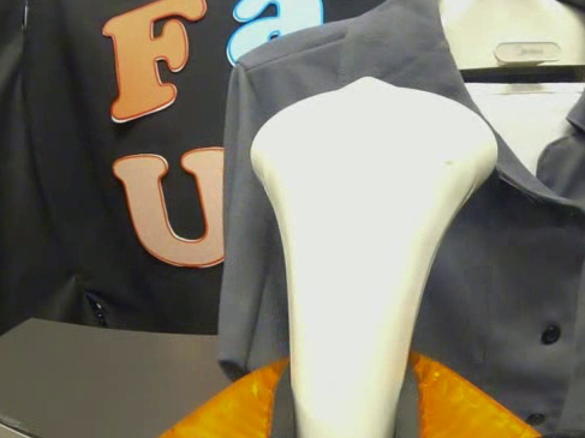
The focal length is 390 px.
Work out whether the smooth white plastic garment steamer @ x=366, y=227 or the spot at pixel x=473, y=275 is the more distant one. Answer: the spot at pixel x=473, y=275
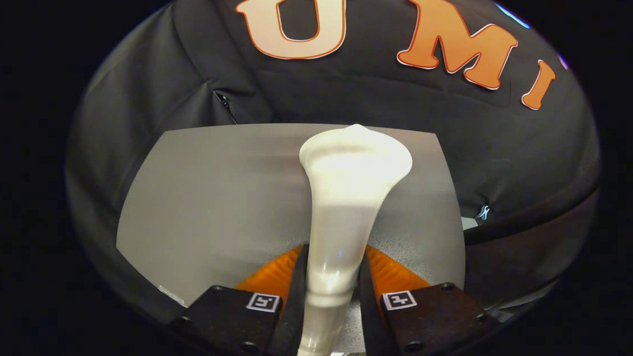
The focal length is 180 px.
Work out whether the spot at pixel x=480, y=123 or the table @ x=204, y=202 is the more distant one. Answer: the spot at pixel x=480, y=123
